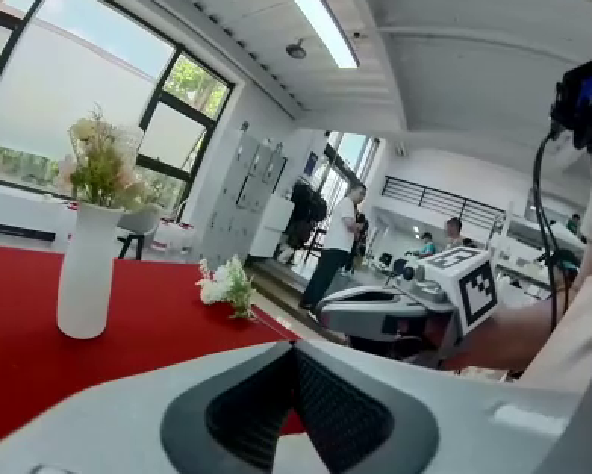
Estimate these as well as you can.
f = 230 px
Between pixel (274, 123) and pixel (156, 70), which is nearer the lens? Tell me briefly.

I'd say pixel (156, 70).

Between pixel (471, 140) and pixel (476, 346), which is nearer the lens? Tell me briefly.

I'd say pixel (476, 346).

Between pixel (411, 200) and pixel (262, 273), which is nearer the lens? Tell me briefly.

I'd say pixel (262, 273).

Estimate the distance between the camera and pixel (252, 28). Tell me briefly.

I'd estimate 2.03 m.

How far off is pixel (252, 28) from pixel (156, 70)? Tell me briefly.

Straight line: 1.28 m.

How far is it from pixel (471, 140) over to pixel (476, 346)? Tell me briefly.

Straight line: 3.13 m.

distance pixel (274, 123) and pixel (262, 273)
Tell me briefly.

That's roughly 2.47 m.

